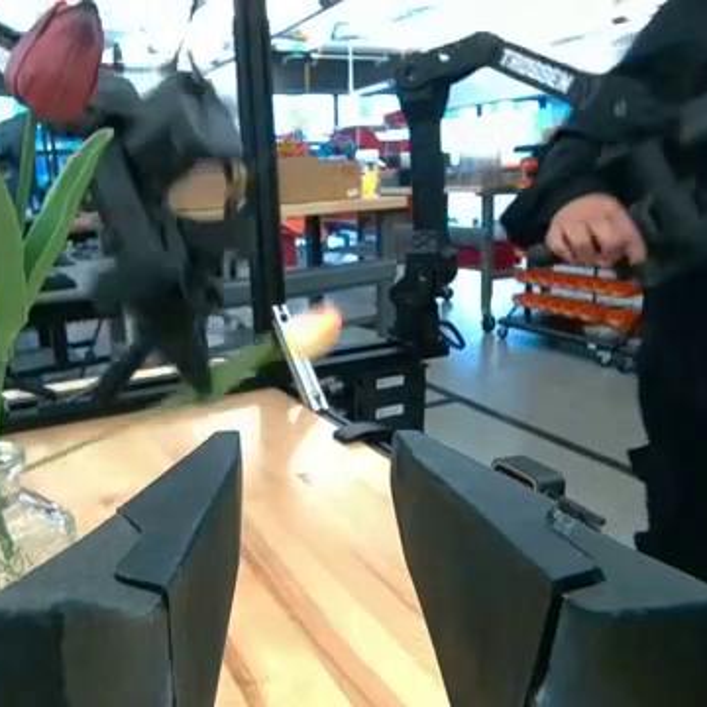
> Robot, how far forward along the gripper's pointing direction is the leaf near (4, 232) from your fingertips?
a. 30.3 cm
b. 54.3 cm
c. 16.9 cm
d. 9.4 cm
c. 16.9 cm
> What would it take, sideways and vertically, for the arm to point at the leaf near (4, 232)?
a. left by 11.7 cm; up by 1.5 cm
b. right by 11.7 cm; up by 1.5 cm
a. left by 11.7 cm; up by 1.5 cm
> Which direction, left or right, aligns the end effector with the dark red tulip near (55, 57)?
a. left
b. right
a. left
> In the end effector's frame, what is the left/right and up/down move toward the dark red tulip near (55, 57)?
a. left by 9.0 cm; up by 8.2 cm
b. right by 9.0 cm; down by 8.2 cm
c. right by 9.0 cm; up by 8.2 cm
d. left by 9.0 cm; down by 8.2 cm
a. left by 9.0 cm; up by 8.2 cm
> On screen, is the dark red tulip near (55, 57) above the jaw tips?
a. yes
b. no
a. yes
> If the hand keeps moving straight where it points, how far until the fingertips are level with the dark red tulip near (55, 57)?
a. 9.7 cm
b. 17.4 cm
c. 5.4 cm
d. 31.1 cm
b. 17.4 cm
